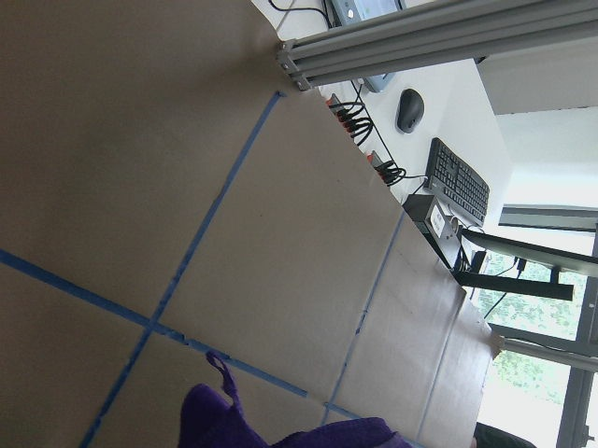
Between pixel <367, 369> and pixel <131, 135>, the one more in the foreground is pixel <131, 135>.
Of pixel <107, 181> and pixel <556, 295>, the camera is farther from pixel <556, 295>.
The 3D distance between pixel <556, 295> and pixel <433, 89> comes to 619 millimetres.
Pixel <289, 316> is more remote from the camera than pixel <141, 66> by 201 millimetres.
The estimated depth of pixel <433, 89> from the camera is 1149 millimetres.
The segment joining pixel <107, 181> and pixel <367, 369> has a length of 599 millimetres.
